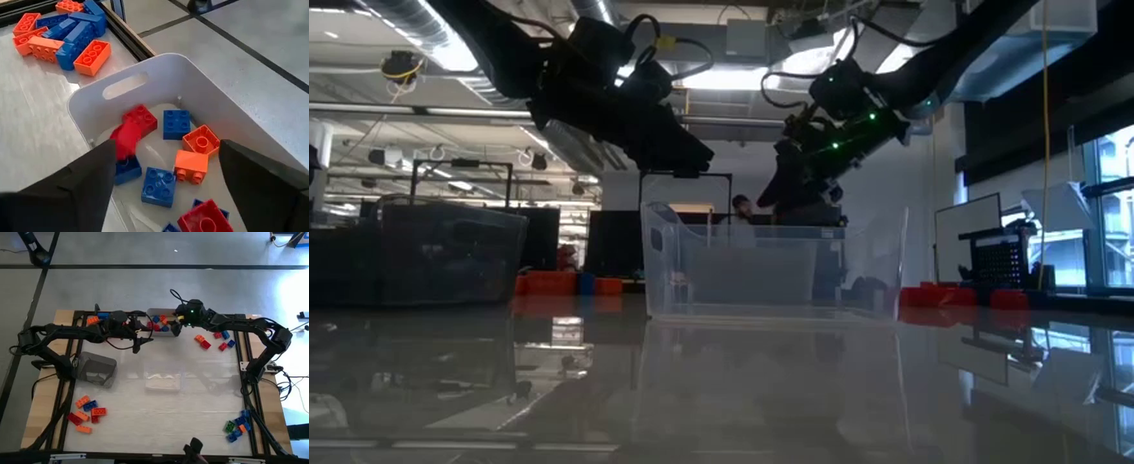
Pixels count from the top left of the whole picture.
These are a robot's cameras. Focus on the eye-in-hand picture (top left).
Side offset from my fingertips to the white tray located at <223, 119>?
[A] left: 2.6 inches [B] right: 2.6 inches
[B]
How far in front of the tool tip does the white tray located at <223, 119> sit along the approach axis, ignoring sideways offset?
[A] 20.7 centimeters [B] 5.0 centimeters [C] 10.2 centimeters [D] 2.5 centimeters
[C]
